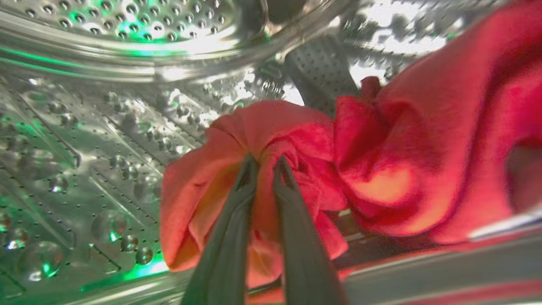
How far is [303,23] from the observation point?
11.13 inches

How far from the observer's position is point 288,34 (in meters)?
0.288

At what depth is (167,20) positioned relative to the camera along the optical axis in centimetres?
26.3

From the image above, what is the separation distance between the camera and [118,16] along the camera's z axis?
0.243 metres
